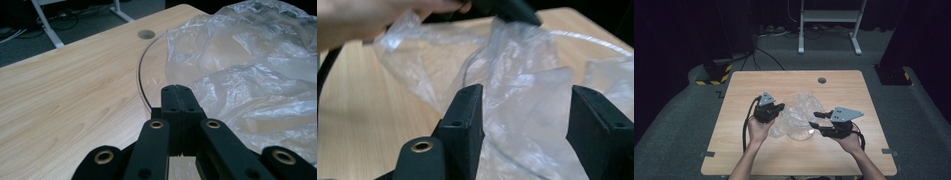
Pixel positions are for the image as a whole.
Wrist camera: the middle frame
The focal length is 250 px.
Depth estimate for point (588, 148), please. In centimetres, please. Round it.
About 8 cm.

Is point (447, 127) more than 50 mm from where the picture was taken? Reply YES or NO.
YES.

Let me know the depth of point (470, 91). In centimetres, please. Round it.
About 10 cm.

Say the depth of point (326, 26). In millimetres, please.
About 245 mm.

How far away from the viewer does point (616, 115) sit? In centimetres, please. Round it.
About 7 cm.

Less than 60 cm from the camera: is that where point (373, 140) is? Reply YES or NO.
YES.

